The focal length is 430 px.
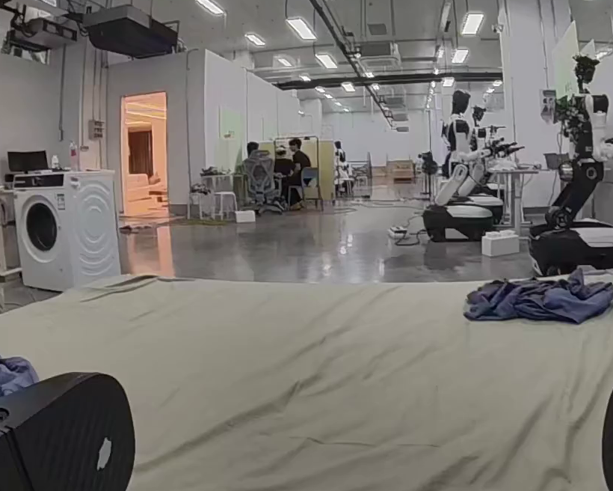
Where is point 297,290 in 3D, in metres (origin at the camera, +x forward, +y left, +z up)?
(1.237, 0.026, -0.129)

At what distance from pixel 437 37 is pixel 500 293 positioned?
27.625 ft

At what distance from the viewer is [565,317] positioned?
786 mm

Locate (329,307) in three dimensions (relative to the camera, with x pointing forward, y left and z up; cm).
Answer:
(106.6, -5.5, -15.7)

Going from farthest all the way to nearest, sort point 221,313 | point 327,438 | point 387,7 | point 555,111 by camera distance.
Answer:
point 387,7
point 555,111
point 221,313
point 327,438

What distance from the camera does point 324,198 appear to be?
7.815 m

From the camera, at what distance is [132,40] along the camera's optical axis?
665.8 cm

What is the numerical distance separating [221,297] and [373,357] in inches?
21.86

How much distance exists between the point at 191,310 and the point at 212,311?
0.204 ft

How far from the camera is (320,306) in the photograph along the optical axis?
3.513 feet

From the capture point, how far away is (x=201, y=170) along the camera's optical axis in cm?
754.9

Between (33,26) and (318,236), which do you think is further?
(33,26)

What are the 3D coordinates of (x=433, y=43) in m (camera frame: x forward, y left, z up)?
(7.746, -2.545, 4.104)

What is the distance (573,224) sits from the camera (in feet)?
8.255

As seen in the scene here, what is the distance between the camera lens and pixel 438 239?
4.307 metres

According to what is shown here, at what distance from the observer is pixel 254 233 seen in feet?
18.591

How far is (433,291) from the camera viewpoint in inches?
44.57

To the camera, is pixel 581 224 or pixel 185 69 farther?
pixel 185 69

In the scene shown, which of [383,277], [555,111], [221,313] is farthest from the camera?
[383,277]

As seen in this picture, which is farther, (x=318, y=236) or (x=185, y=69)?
(x=185, y=69)

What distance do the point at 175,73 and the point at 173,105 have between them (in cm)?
61.2

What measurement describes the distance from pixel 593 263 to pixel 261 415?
101.08 inches

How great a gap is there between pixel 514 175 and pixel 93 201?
3852 millimetres
